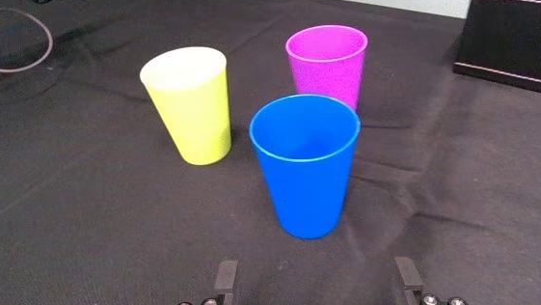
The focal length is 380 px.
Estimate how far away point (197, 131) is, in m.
0.293
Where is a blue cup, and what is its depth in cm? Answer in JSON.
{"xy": [306, 164], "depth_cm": 19.8}
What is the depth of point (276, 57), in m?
0.464
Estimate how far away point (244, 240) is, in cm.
26.3
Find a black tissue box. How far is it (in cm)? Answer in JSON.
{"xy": [539, 28], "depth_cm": 33.9}
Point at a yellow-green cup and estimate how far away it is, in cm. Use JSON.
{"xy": [190, 117], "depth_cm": 28.1}
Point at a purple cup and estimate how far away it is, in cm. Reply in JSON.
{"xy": [326, 63], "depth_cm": 27.7}
